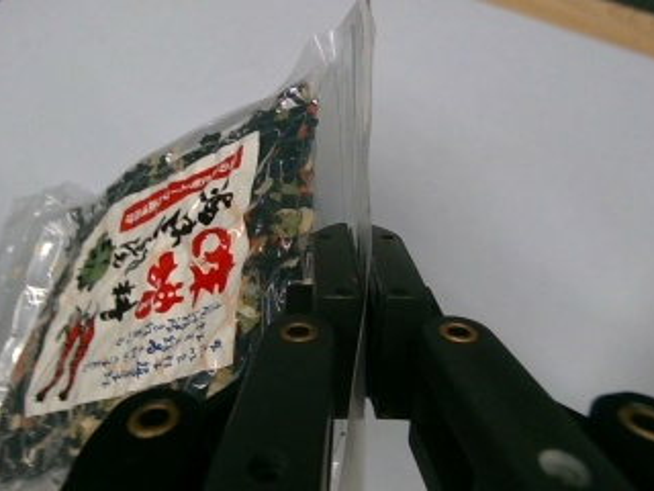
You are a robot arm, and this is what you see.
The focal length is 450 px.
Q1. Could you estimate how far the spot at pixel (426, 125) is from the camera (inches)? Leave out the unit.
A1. 11.0

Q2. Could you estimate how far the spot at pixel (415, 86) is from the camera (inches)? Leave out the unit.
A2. 11.7

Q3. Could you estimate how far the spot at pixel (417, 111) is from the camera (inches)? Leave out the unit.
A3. 11.2

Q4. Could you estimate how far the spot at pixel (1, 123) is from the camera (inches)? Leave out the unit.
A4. 12.8

